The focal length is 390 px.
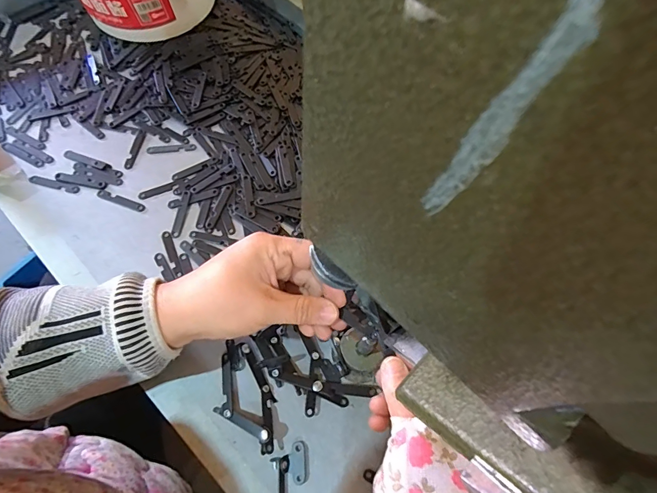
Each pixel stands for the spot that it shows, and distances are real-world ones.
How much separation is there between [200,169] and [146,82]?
14.2cm

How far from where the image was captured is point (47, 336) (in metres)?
0.249

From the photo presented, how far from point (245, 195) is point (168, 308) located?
170 mm

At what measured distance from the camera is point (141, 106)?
1.451ft

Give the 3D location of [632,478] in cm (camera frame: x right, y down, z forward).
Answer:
(8.4, 6.4, 10.7)

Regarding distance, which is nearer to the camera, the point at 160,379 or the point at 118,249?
the point at 160,379

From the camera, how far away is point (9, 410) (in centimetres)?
24.8

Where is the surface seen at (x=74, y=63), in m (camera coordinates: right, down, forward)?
(-0.303, -0.218, 0.462)

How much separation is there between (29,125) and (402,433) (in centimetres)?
48.2

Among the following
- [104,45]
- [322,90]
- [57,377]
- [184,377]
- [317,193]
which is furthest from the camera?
[104,45]

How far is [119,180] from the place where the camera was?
404mm

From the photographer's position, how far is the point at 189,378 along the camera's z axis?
1.078 feet

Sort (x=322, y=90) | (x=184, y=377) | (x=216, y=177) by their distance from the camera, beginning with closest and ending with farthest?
(x=322, y=90)
(x=184, y=377)
(x=216, y=177)

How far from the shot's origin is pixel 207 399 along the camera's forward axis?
0.321 m

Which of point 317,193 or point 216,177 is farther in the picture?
point 216,177

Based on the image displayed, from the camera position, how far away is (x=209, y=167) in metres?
0.413

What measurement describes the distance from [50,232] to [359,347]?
315 mm

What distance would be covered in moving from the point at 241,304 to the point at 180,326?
0.046 m

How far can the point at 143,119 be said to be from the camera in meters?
0.437

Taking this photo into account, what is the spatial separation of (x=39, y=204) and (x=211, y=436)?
28.7 cm

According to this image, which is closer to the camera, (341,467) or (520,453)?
(520,453)

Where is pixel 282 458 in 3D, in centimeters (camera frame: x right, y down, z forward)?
(-3.7, 16.6, 30.5)

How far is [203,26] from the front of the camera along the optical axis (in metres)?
0.490
